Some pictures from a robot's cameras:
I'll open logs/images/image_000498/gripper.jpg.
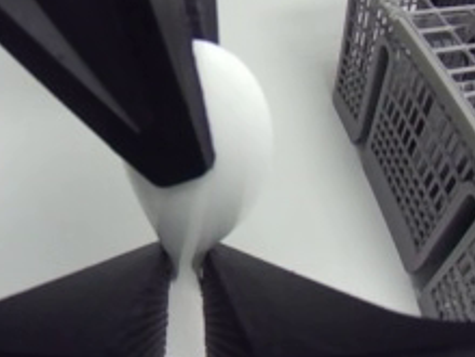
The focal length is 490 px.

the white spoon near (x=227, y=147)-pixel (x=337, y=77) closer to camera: The white spoon near (x=227, y=147).
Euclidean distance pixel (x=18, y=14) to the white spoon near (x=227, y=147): 3.9 centimetres.
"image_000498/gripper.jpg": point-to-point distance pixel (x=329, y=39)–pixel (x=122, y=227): 23.2 centimetres.
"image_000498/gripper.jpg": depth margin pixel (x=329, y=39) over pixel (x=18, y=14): 33.3 centimetres.
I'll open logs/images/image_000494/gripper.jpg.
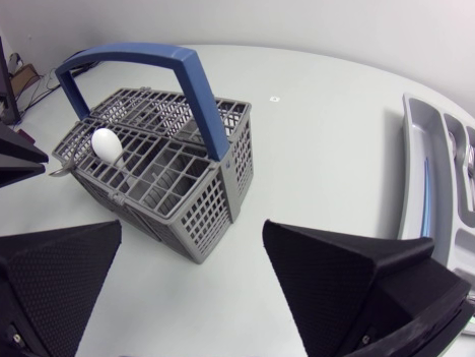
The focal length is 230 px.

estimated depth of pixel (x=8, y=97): 51.5 centimetres.
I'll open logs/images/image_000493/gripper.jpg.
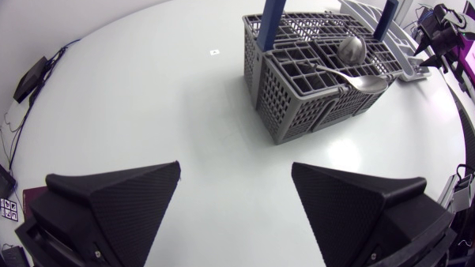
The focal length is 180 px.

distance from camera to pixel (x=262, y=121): 26.5 centimetres.
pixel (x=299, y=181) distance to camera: 10.6 centimetres.
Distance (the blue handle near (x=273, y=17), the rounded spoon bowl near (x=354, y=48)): 9.8 centimetres.
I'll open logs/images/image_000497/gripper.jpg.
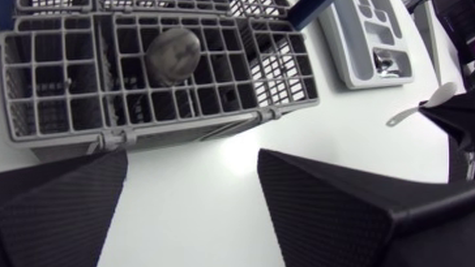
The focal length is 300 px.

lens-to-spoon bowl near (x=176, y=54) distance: 14.7 centimetres.
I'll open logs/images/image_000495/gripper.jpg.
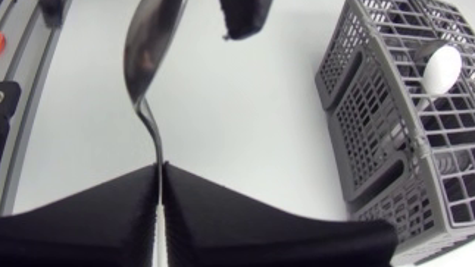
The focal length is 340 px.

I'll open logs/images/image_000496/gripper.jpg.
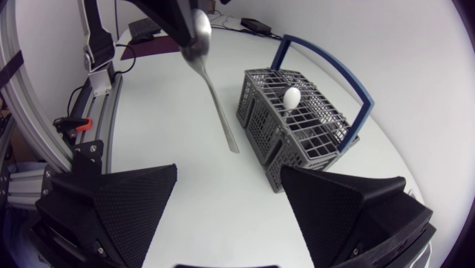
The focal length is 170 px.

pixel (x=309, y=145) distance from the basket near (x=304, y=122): 4.0 centimetres.
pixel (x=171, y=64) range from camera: 53.8 centimetres.
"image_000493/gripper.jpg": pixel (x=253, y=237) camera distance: 20.2 centimetres.
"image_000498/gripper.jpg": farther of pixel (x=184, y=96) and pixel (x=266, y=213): Pixel (x=266, y=213).
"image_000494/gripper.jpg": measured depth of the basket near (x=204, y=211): 20.5 centimetres.
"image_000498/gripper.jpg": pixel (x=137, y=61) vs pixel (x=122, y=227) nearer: Pixel (x=137, y=61).
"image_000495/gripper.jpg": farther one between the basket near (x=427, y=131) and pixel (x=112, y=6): Pixel (x=112, y=6).
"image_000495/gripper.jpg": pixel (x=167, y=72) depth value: 33.6 centimetres.
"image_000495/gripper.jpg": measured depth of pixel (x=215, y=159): 29.1 centimetres.
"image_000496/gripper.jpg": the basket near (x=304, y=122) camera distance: 23.8 centimetres.
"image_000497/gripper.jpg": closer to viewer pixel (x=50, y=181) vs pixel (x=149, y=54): Pixel (x=50, y=181).
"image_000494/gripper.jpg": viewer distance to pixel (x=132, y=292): 23.3 centimetres.
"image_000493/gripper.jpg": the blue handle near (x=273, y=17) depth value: 13.3 centimetres.
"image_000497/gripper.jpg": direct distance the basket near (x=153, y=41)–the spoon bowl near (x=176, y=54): 1.9 centimetres.
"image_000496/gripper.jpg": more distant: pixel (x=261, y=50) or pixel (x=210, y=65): Pixel (x=261, y=50).
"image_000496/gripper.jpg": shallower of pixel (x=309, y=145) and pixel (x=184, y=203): Pixel (x=309, y=145).
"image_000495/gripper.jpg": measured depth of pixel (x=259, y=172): 29.2 centimetres.
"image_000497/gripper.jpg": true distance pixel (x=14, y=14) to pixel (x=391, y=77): 57.3 centimetres.
